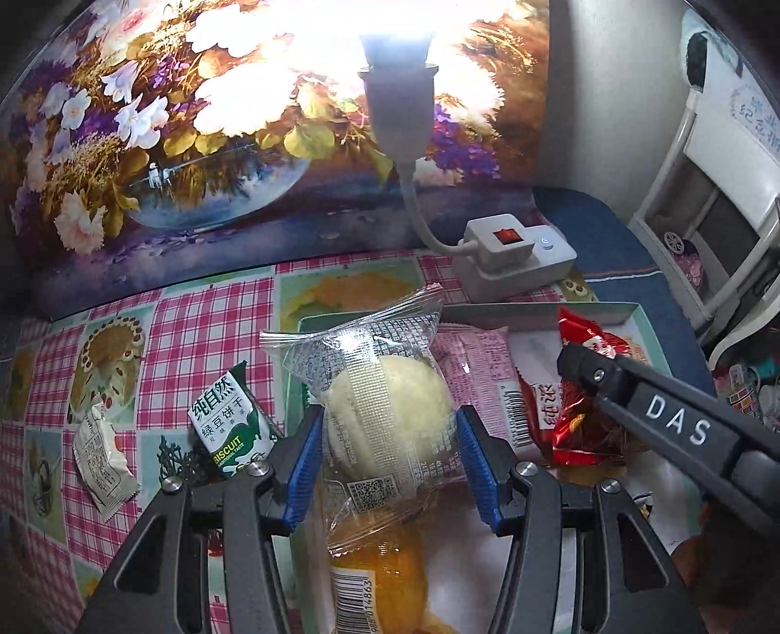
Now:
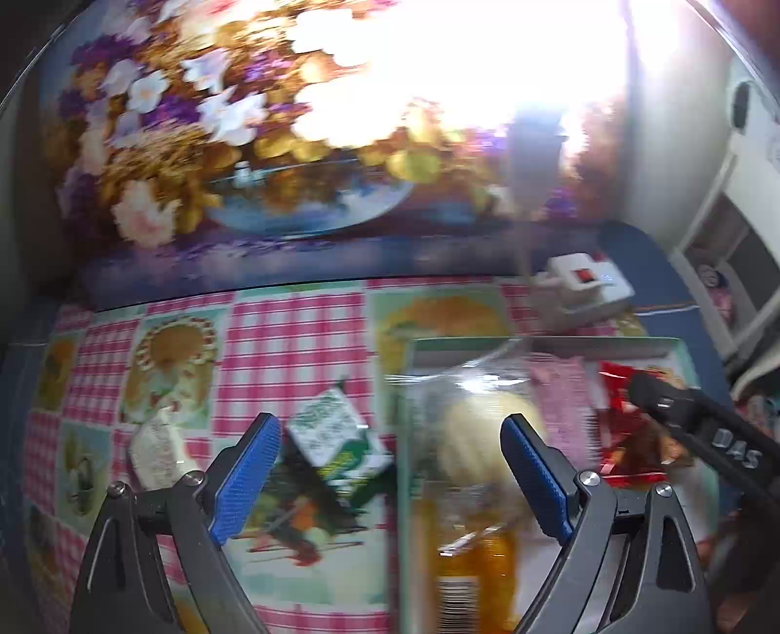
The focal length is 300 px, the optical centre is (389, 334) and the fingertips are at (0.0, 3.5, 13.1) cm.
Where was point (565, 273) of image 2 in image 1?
[484, 235]
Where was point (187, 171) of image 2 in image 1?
[110, 178]
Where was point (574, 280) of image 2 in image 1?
[493, 242]
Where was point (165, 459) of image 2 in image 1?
[97, 453]
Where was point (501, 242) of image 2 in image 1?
[413, 210]
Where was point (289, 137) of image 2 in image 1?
[191, 133]
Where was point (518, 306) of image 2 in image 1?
[439, 277]
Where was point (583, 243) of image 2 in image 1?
[515, 207]
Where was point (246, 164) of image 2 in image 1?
[155, 164]
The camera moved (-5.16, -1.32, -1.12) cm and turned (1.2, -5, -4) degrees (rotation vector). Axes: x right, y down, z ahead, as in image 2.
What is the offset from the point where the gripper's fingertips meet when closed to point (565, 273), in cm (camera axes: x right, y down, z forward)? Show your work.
In image 1: (484, 235)
Lens distortion: too large to triangulate
Estimated depth ≈ 20.6 cm
Right of the camera ≈ 14.1 cm
Down from the camera ≈ -4.9 cm
From the fingertips = (right, down, depth) − fingertips = (14.1, -4.9, 20.6) − (0.0, 3.5, 13.1) = (14.1, -8.4, 7.5) cm
Would the fingertips close on that exact spot? no
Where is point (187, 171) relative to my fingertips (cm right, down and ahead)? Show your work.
In image 1: (110, 178)
Lens distortion: too large to triangulate
Estimated depth ≈ 17.5 cm
Right of the camera ≈ -16.3 cm
Down from the camera ≈ -13.3 cm
From the fingertips = (right, down, depth) − fingertips = (-16.3, -13.3, 17.5) − (0.0, 3.5, 13.1) = (-16.3, -16.8, 4.4) cm
Would the fingertips close on that exact spot? no
